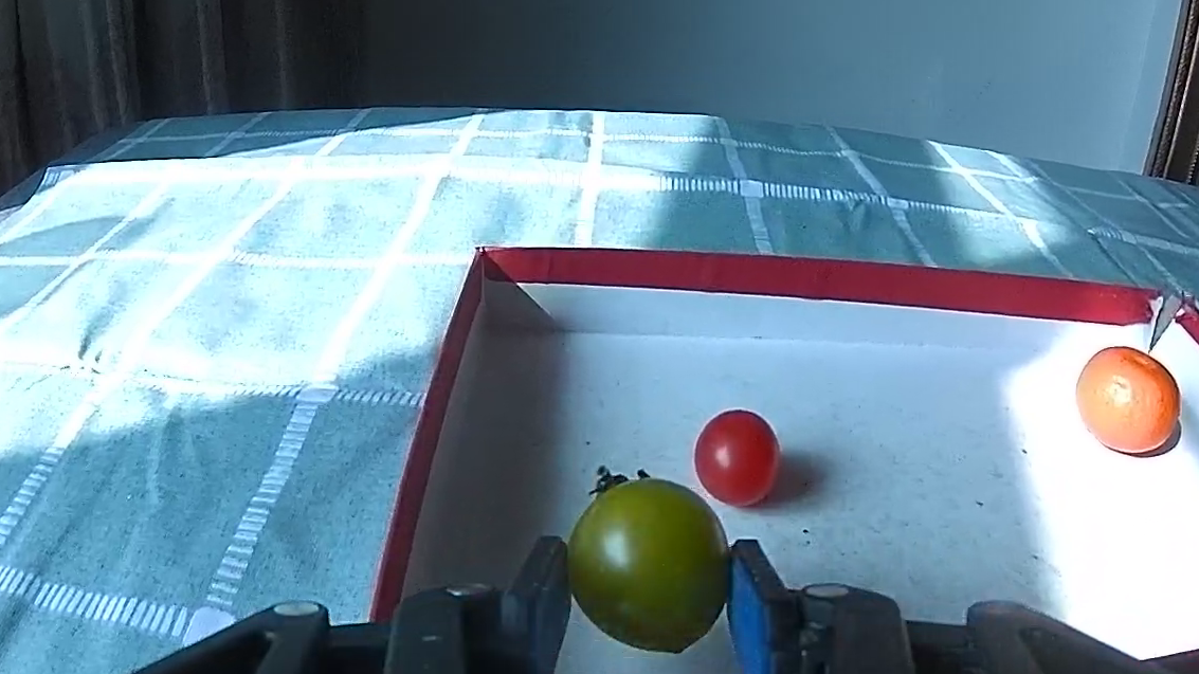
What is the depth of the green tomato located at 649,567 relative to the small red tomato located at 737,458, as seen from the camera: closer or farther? Closer.
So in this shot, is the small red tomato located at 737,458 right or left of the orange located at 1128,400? Left.
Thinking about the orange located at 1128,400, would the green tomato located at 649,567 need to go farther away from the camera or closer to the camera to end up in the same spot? Farther.
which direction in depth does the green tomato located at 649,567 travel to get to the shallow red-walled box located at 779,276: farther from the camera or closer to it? Farther.
